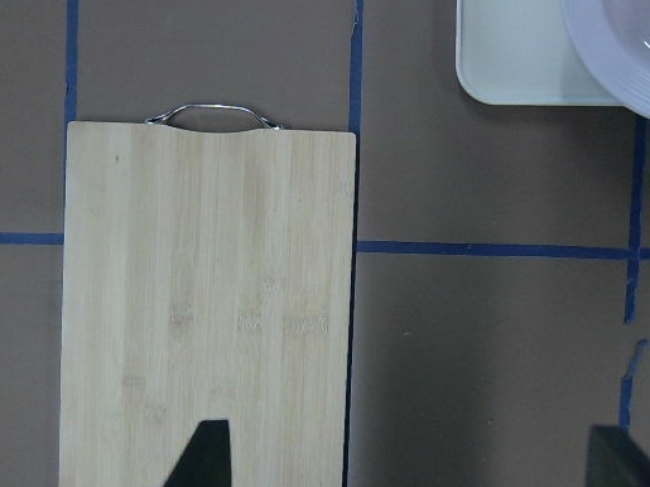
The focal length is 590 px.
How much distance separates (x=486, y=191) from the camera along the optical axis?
496mm

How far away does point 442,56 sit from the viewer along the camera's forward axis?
494 mm

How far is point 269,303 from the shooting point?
49.7 cm

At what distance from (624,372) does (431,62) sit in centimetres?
31.1

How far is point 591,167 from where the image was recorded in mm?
490

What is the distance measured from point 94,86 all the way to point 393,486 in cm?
43.3

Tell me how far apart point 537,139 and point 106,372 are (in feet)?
1.372

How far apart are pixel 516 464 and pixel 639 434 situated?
107mm

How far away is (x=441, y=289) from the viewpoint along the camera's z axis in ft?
1.643

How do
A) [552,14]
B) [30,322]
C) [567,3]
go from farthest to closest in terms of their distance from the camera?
1. [30,322]
2. [552,14]
3. [567,3]

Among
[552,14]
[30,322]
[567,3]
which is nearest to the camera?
[567,3]

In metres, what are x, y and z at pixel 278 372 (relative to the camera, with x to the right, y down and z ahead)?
(-0.040, 0.110, 0.499)

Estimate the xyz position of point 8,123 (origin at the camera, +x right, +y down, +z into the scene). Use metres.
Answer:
(-0.274, -0.104, 0.515)

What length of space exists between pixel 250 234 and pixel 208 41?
0.555 feet

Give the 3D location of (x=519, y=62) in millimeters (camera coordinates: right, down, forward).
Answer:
(163, -152, 489)

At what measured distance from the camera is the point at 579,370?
0.494 m

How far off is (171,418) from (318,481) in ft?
0.451

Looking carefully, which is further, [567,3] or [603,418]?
[603,418]

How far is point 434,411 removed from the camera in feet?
1.656

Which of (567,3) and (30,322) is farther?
(30,322)

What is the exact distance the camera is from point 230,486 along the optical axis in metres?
0.151

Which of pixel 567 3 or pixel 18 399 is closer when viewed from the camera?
pixel 567 3

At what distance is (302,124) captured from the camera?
0.502 metres
